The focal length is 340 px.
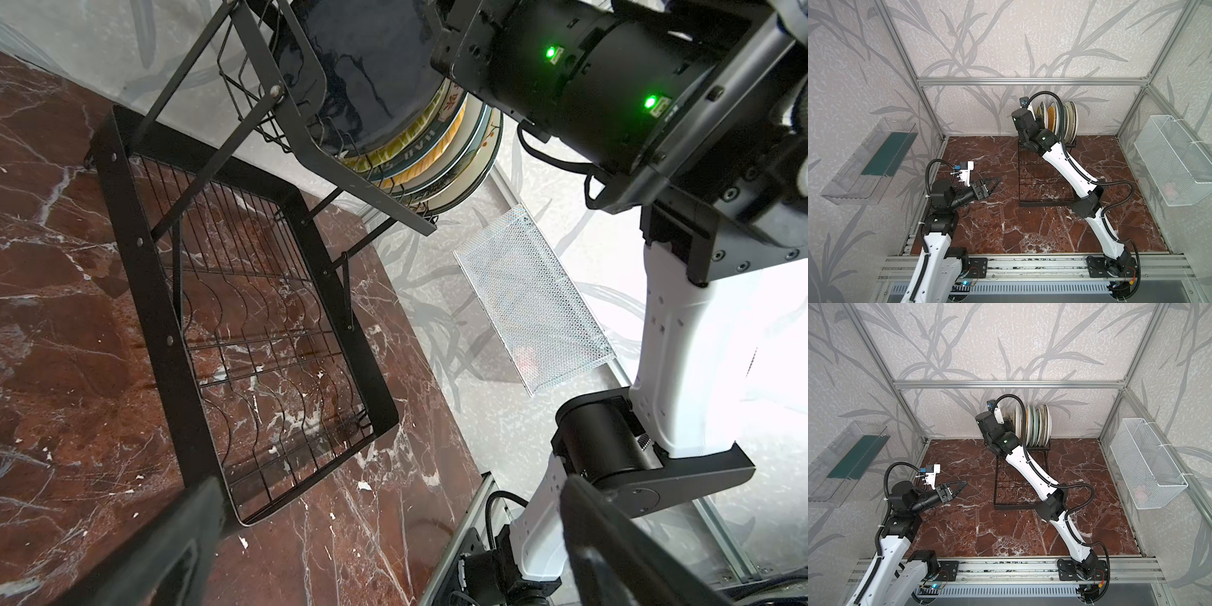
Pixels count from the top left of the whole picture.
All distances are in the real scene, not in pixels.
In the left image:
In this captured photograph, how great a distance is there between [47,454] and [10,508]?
0.033 metres

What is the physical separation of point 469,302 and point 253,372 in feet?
1.980

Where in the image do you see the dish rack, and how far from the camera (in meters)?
(158, 335), 0.287 meters

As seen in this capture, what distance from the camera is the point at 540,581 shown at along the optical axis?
1.571 ft

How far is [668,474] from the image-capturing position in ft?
0.987

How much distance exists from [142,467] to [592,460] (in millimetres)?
402

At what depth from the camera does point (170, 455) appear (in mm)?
293

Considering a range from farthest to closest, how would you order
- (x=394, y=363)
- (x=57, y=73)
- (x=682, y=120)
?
(x=394, y=363) → (x=57, y=73) → (x=682, y=120)

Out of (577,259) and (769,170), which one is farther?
(577,259)

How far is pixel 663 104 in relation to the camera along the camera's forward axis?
150mm

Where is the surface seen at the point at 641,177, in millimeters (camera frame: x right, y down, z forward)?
(112, -56, 166)

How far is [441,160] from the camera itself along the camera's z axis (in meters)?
0.353

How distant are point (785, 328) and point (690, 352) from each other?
0.623 m

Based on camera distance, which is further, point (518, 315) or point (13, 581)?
point (518, 315)

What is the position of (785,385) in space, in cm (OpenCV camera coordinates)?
(68.7, 14.1, 64.2)

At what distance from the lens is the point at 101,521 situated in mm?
237

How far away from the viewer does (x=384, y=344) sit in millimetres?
724

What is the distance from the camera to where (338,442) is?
473mm
